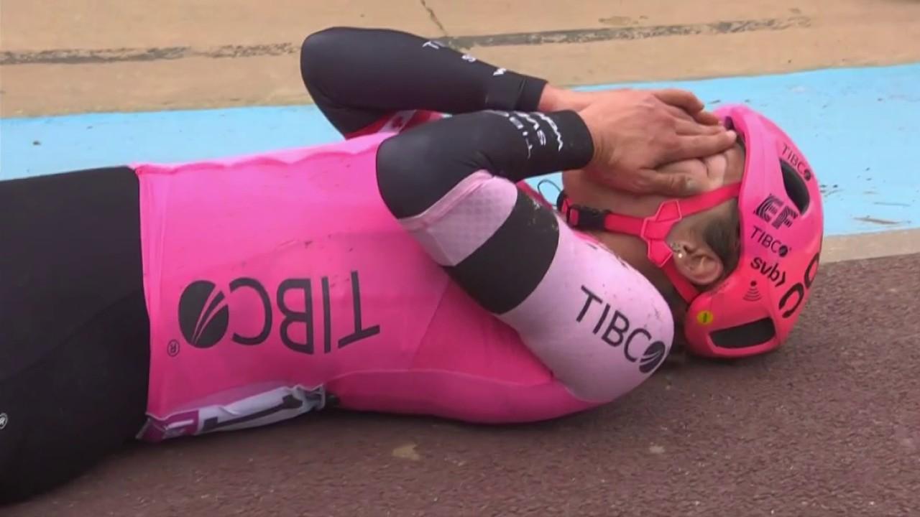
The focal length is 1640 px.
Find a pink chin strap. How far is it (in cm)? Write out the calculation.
Location: (650, 226)
Edges: (566, 221), (735, 197)
Span in the image = sqrt((735 - 566)^2 + (221 - 197)^2) = 171 px
Actual span: about 18.2 cm
Distance from the camera = focal length * actual span / span in the image = 1640 * 18.2 / 171 = 174.5 cm
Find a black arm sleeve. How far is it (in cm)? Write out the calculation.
Location: (403, 77)
Edges: (302, 68), (541, 90)
Span in the image = sqrt((541 - 302)^2 + (90 - 68)^2) = 240 px
Actual span: about 26.9 cm
Distance from the camera = focal length * actual span / span in the image = 1640 * 26.9 / 240 = 183.8 cm
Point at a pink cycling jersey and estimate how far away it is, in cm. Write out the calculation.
Location: (367, 303)
Edges: (146, 273), (669, 339)
Span in the image = sqrt((669 - 146)^2 + (339 - 273)^2) = 527 px
Actual span: about 54.0 cm
Distance from the camera = focal length * actual span / span in the image = 1640 * 54.0 / 527 = 168.0 cm
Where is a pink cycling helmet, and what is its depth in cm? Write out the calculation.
Location: (762, 243)
Edges: (716, 355), (771, 121)
Span in the image = sqrt((771 - 716)^2 + (355 - 121)^2) = 240 px
Actual span: about 25.9 cm
Distance from the camera = focal length * actual span / span in the image = 1640 * 25.9 / 240 = 177.0 cm
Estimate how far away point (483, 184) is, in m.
1.594
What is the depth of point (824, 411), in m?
1.790
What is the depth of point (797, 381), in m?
1.846
